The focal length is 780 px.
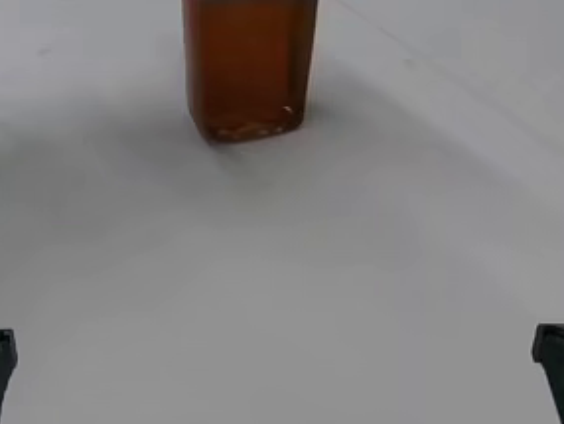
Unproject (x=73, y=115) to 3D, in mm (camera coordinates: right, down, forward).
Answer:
(-109, -50, 402)

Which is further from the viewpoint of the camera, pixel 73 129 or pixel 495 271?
pixel 73 129

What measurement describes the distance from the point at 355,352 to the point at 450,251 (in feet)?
0.22

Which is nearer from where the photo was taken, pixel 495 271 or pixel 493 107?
pixel 495 271

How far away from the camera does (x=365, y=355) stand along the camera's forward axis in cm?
26.6

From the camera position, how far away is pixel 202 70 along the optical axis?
0.36m

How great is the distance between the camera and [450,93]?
0.41 meters

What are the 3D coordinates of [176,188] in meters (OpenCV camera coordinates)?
(-0.048, -0.010, 0.349)

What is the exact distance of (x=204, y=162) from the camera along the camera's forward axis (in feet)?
1.20

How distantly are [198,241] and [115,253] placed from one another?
0.112 ft

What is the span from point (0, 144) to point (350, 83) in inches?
7.24

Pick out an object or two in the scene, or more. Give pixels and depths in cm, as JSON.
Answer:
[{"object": "amber drink", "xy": [249, 52], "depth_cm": 36.2}]

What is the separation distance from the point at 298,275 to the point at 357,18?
23.5cm

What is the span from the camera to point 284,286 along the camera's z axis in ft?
0.97

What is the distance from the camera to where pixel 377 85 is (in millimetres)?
421

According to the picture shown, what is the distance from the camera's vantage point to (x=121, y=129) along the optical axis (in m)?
0.39

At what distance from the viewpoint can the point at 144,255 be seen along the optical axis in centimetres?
31.1
